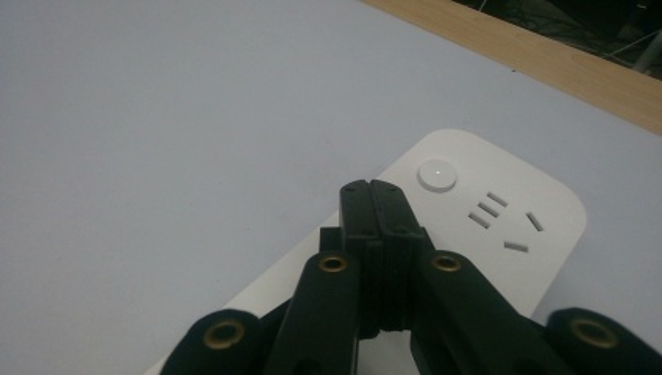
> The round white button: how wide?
I'd put it at 0.6 inches.
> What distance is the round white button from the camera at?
5.1 inches from the camera.
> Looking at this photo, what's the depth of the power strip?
About 4.8 inches.
